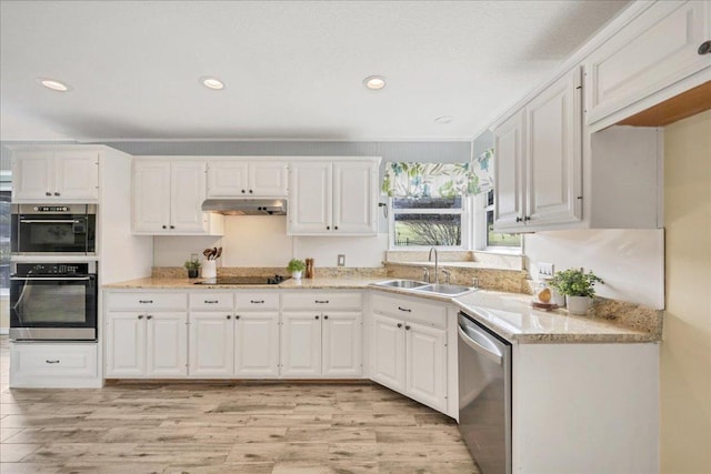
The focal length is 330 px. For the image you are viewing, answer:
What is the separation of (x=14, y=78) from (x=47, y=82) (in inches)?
7.2

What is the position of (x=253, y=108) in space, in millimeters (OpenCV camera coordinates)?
(-875, -1109, 2844)

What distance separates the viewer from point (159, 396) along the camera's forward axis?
2793 mm

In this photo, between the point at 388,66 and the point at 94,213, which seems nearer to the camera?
the point at 388,66

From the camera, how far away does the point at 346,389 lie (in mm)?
2928

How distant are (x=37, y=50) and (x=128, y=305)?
6.55 feet

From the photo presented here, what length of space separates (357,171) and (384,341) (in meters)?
1.65

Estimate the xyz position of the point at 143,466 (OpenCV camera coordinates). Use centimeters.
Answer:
(-125, 136, 196)

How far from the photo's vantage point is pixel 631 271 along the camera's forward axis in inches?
66.2

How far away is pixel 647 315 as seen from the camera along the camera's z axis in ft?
5.12

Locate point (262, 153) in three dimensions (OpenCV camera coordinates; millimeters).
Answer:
(-1033, -928, 3680)

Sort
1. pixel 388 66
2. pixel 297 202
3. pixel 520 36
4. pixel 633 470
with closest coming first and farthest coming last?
pixel 633 470 → pixel 520 36 → pixel 388 66 → pixel 297 202

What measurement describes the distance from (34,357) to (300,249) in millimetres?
2523

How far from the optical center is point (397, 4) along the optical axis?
1613 mm

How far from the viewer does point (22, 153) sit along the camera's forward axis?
2941mm

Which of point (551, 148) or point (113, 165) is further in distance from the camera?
point (113, 165)

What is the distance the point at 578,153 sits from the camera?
1.60m

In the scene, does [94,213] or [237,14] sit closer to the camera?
[237,14]

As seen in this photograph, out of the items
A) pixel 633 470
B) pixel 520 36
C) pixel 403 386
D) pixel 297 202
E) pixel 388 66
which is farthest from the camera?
pixel 297 202

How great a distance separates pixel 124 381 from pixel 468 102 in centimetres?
392

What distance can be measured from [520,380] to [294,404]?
6.02ft

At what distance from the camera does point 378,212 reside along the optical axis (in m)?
3.50

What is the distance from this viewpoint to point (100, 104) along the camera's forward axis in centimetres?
279
